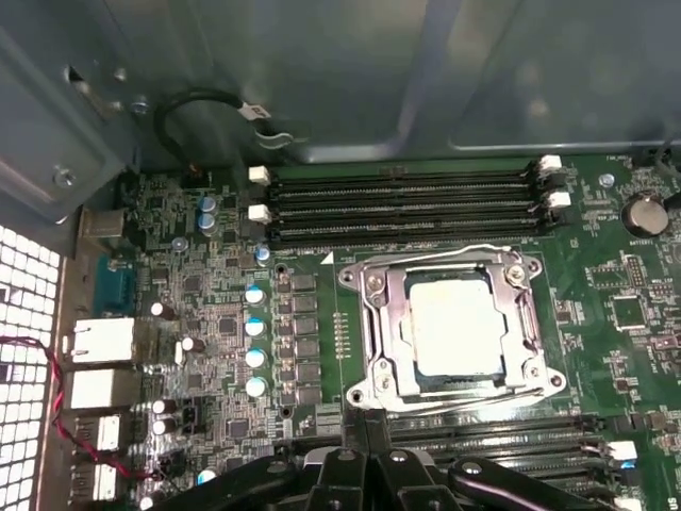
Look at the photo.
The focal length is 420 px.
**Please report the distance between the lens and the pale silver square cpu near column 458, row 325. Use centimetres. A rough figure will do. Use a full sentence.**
The z-distance from the camera to the pale silver square cpu near column 458, row 325 is 20 centimetres.

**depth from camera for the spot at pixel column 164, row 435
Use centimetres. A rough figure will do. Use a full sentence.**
From where the picture was taken, the spot at pixel column 164, row 435 is about 18 centimetres away.

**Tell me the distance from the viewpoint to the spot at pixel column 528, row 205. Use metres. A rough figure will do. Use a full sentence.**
The estimated depth of the spot at pixel column 528, row 205 from the camera is 0.22 metres.

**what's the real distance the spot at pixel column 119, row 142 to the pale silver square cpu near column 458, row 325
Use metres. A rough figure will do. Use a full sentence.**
The pale silver square cpu near column 458, row 325 lies at a distance from the spot at pixel column 119, row 142 of about 0.16 metres.

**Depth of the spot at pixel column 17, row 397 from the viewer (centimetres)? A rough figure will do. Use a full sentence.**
The spot at pixel column 17, row 397 sits 14 centimetres from the camera.

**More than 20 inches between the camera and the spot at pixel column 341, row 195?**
no

